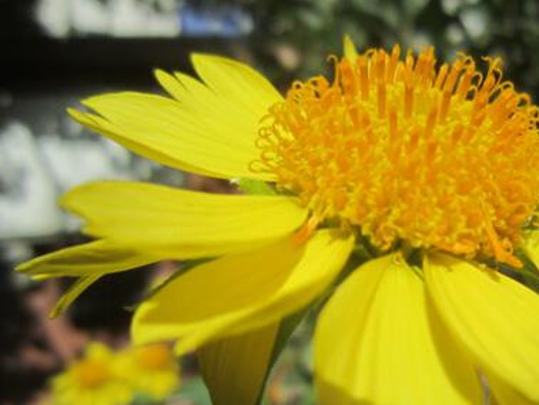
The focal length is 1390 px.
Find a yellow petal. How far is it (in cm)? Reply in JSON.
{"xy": [181, 217], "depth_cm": 8.3}
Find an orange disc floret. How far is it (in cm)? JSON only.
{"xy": [414, 151], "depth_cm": 8.9}
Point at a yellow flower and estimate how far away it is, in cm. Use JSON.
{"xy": [408, 265], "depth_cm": 8.7}
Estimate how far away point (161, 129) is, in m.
0.093
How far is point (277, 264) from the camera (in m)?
0.084
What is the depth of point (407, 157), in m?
0.089
